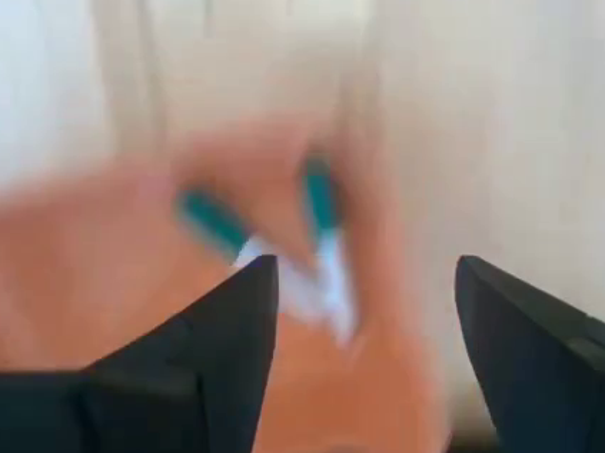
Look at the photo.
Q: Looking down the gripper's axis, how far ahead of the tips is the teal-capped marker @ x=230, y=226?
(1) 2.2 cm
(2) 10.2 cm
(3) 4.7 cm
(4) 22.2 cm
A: (2)
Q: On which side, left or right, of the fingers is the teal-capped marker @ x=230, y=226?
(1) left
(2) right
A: (1)
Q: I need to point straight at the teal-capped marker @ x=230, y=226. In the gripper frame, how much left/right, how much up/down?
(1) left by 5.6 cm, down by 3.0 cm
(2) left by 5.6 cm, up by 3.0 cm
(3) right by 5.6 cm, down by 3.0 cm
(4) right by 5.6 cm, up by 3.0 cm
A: (1)
